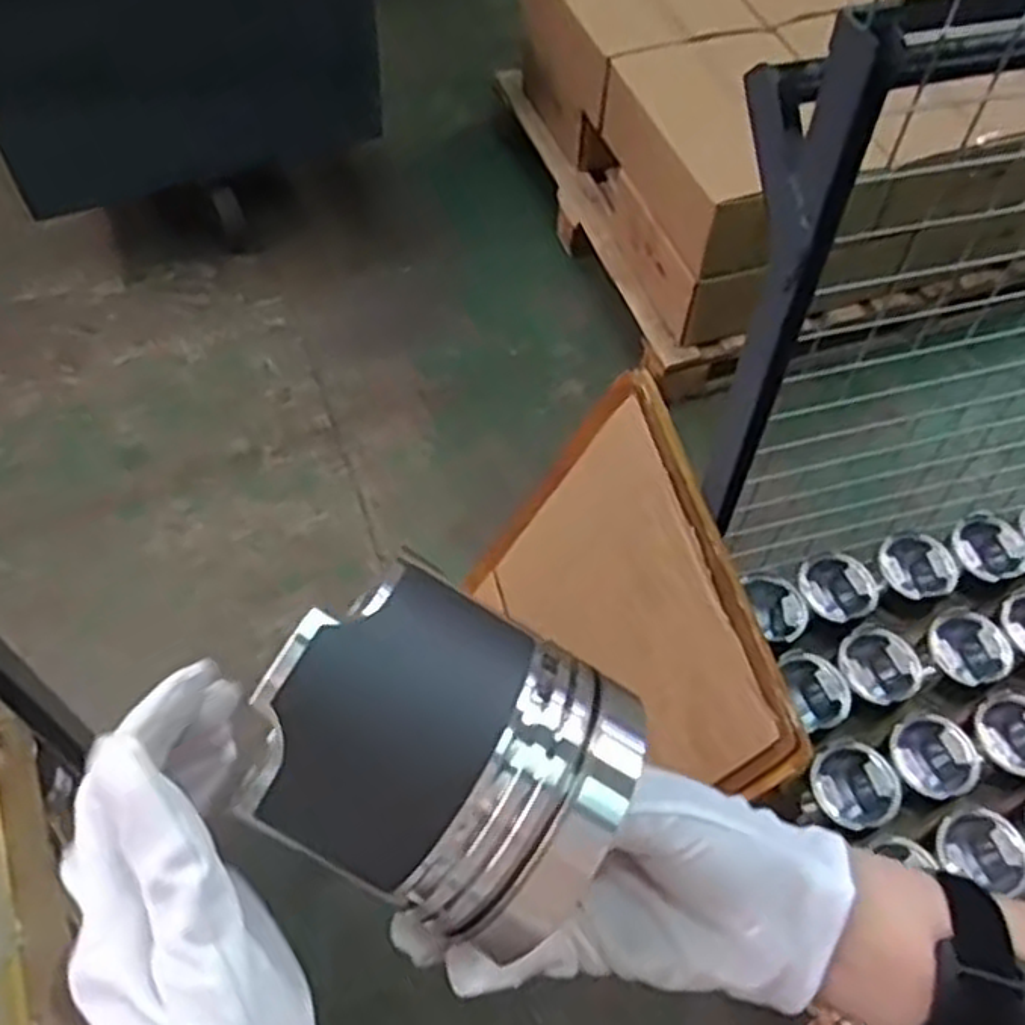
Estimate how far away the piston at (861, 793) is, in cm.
110.1
